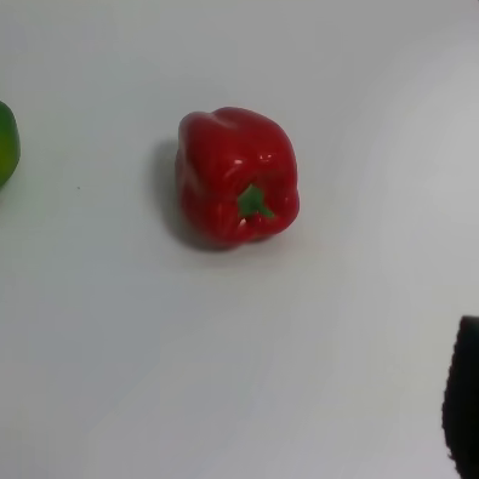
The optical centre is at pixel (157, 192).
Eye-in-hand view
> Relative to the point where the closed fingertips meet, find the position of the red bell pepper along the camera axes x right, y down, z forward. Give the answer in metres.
[0.042, -0.046, 0.308]
